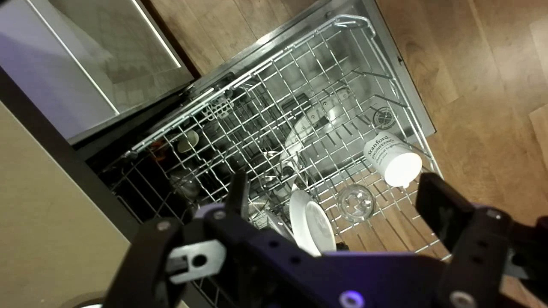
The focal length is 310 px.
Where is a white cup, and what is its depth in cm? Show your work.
Pixel: (390, 158)
Opposite edges: (371, 139), (414, 179)
Apparent size = sqrt((414 - 371)^2 + (179 - 139)^2) = 59 px
True size ≈ 11.9 cm
Depth = focal length * true size / apparent size = 310 * 11.9 / 59 = 62.5 cm
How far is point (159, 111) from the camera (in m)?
0.817
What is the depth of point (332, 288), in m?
0.073
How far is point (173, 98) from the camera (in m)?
0.938
